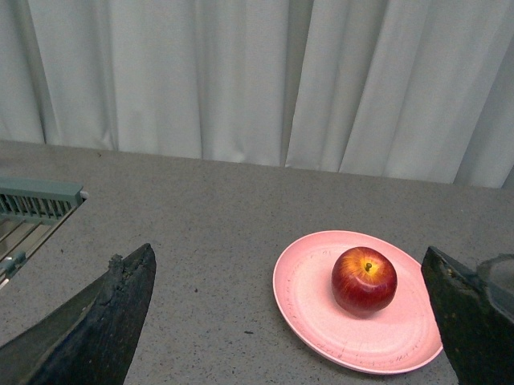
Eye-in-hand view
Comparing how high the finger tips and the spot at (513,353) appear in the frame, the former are higher.
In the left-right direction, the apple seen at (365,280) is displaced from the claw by 0.120 m right.
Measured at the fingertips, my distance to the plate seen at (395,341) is 0.357 m.
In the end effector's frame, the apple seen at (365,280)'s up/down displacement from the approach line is 0.210 m down.
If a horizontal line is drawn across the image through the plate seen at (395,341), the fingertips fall above it.
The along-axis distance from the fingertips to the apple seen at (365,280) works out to 0.202 m.
